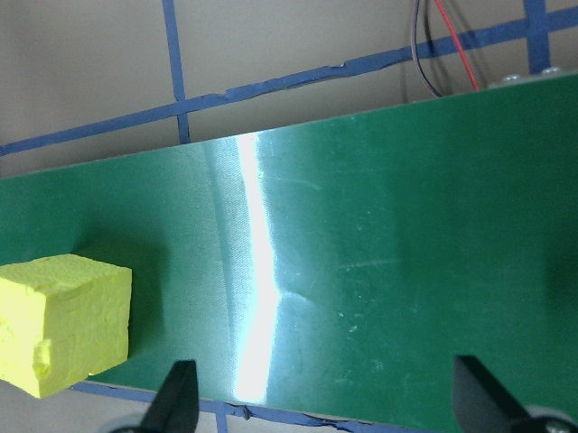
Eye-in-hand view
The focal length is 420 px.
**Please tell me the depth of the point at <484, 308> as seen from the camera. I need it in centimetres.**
Approx. 17.7 centimetres

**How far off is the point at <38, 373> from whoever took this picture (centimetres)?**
Approx. 22.4 centimetres

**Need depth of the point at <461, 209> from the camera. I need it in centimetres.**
Approx. 17.8 centimetres

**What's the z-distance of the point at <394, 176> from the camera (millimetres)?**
Approx. 188 millimetres

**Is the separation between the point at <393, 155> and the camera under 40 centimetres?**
Yes

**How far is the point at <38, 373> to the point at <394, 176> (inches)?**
Approx. 8.4 inches

